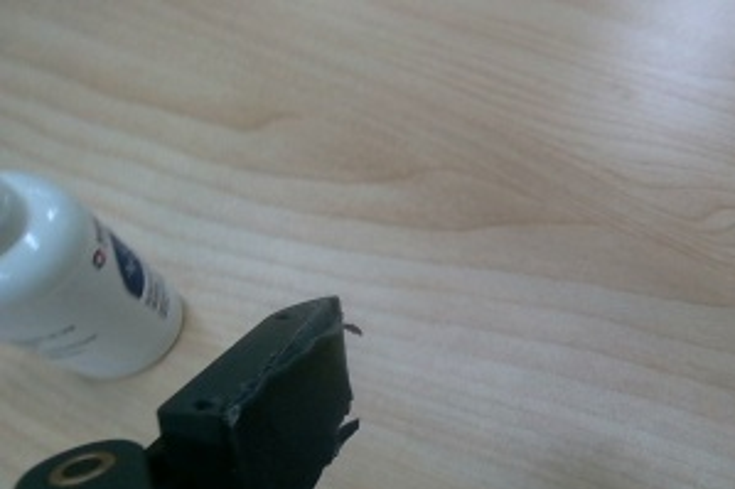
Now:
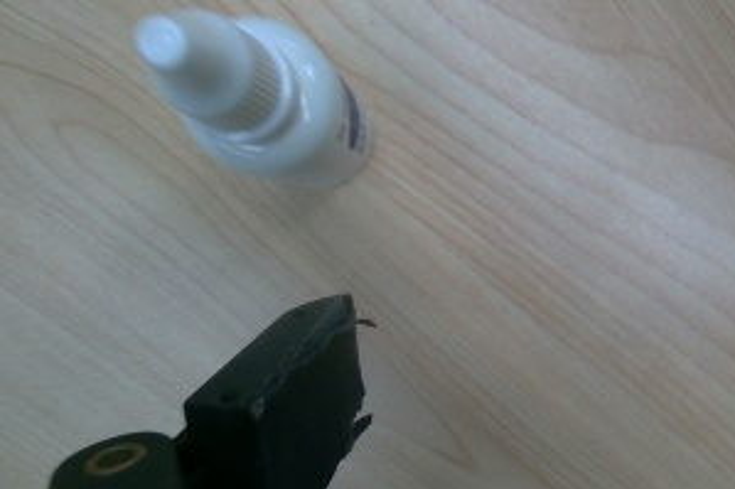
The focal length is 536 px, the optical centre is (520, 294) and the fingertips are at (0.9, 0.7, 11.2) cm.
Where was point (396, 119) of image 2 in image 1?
[207, 287]
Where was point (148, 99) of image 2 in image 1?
out of view
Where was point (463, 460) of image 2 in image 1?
out of view
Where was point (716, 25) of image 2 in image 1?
[482, 134]
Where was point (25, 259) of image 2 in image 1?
out of view
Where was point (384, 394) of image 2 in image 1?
out of view
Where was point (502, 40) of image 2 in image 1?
[298, 197]
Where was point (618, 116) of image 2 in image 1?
[426, 221]
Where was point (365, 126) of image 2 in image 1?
[158, 287]
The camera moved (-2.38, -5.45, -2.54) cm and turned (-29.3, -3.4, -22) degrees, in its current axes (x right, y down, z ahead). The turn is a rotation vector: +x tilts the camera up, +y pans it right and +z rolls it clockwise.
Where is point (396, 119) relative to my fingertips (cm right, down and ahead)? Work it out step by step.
Match in image 1: (207, 287)
Lens distortion: small
Corrected for the turn = (207, 287) rotated by (29.3, 3.4, 22) degrees = (274, -148)
Disparity in y = -148 - 119 = -267 px
Pixels from centre = -148 - 294 = -442 px
Depth = (focal length × move down - pixels from centre × move ahead) / disparity = (536 × (-5.45) - (-442) × (-2.54)) / (-267) = (-2921.2 - 1122.68) / (-267) = -4043.88 / (-267) = 15.1 cm
Right of the camera = (x - centre x) × depth / focal length = (396 - 520) × 15.1 / 536 = -3.5 cm
Down from the camera = (y - centre y) × depth / focal length = (119 - 294) × 15.1 / 536 = -4.9 cm
From the fingertips = (right, down, depth) - fingertips = (-3.5, -4.9, 15.1) - (0.9, 0.7, 11.2) = (-4.4, -5.6, 3.9) cm
Between the fingers? no
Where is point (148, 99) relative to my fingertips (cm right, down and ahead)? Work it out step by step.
Match in image 1: out of view, so can't triangulate
Estimated depth ≈ 14.5 cm
Right of the camera = (x - centre x) × depth / focal length = (148 - 520) × 14.5 / 536 = -10.1 cm
Down from the camera = (y - centre y) × depth / focal length = (99 - 294) × 14.5 / 536 = -5.3 cm
From the fingertips = (right, down, depth) - fingertips = (-10.1, -5.3, 14.5) - (0.9, 0.7, 11.2) = (-11.0, -6.0, 3.3) cm
Between the fingers? no
